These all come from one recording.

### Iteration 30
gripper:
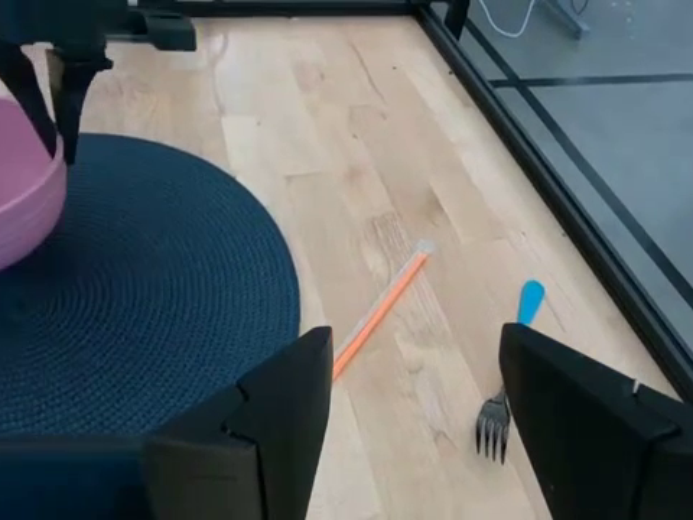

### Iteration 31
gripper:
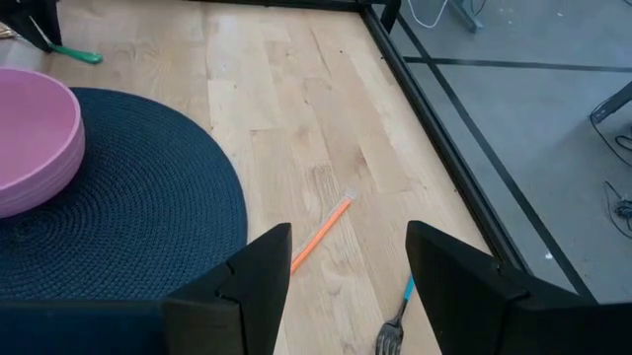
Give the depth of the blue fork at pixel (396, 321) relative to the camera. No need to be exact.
Maybe 30 centimeters.
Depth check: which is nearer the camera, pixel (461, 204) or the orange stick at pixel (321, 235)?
That would be the orange stick at pixel (321, 235).
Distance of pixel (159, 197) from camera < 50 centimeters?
Yes
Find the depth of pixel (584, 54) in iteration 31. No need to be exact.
287 centimeters.
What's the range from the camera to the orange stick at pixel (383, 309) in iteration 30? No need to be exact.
It's roughly 37 centimeters from the lens.
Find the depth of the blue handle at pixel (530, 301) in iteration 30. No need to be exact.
It's roughly 39 centimeters from the lens.
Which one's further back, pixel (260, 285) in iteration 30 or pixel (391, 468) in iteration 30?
Farther: pixel (260, 285) in iteration 30
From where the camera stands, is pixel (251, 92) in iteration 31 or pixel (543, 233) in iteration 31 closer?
Pixel (251, 92) in iteration 31 is in front.
